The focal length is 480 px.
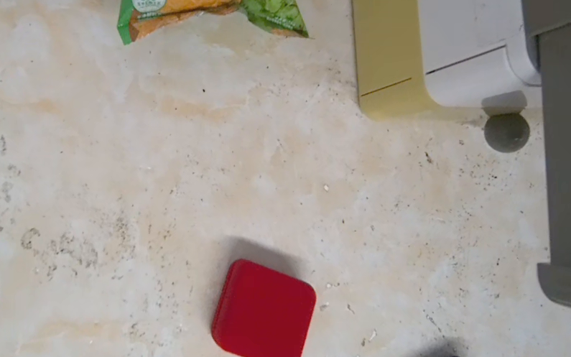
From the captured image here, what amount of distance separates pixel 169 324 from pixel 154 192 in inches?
3.12

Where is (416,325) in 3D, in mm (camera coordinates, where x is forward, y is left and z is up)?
(393, -91, -97)

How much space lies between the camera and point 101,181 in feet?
0.972

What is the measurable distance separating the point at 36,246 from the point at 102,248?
0.040m

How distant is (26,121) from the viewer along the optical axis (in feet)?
0.906

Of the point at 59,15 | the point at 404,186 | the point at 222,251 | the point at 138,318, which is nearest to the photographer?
the point at 59,15

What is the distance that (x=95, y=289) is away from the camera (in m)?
0.296

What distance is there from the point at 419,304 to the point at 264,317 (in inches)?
5.20

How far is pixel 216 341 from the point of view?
313mm

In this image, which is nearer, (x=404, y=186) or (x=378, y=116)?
(x=378, y=116)

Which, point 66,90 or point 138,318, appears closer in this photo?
point 66,90

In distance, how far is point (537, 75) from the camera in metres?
0.243

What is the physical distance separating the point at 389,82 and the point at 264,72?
0.276 feet

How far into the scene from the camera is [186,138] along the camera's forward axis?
31.9 cm

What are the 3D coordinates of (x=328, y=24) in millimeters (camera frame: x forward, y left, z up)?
(364, -31, 110)

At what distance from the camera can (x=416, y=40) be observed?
0.306m

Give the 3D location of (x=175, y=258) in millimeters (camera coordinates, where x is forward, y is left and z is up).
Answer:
(318, 74, -49)

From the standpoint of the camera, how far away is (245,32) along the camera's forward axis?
1.104ft

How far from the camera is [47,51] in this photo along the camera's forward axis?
28.0cm

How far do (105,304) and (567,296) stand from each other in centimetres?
24.0

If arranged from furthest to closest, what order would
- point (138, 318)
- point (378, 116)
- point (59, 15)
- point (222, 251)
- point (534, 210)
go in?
point (534, 210) → point (378, 116) → point (222, 251) → point (138, 318) → point (59, 15)

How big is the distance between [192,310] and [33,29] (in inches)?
7.84

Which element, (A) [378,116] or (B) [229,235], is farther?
(A) [378,116]
